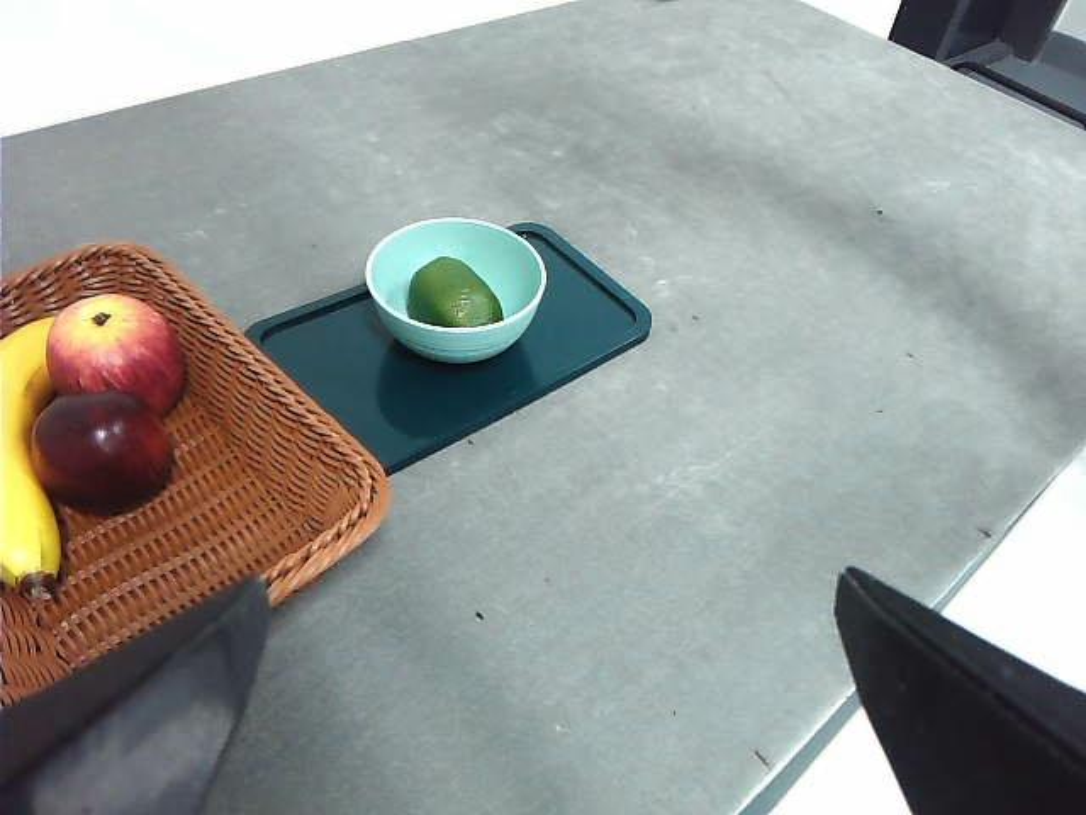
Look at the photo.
<question>Using depth, how far is the banana @ x=21, y=491 from the dark-green avocado @ x=452, y=294? Tell me briefly.</question>
<answer>Somewhere around 0.271 m.</answer>
<question>Width of the dark-green avocado @ x=452, y=294 please. Tell me briefly.</question>
<answer>Looks like 0.059 m.</answer>
<question>The dark-green avocado @ x=452, y=294 or the banana @ x=21, y=491: which one is nearer the camera? Tell me briefly.</question>
<answer>The banana.</answer>
